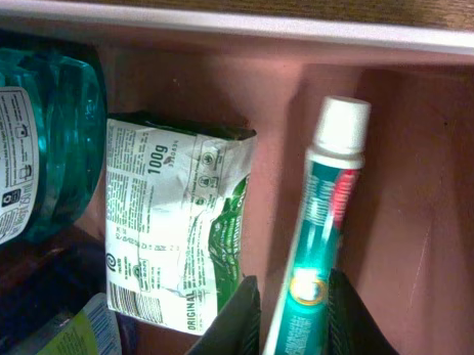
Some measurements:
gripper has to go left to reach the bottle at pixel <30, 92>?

yes

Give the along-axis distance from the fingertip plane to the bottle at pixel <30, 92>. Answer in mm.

In the gripper's forward direction, the gap from the tips to the bottle at pixel <30, 92> measures 42 mm.

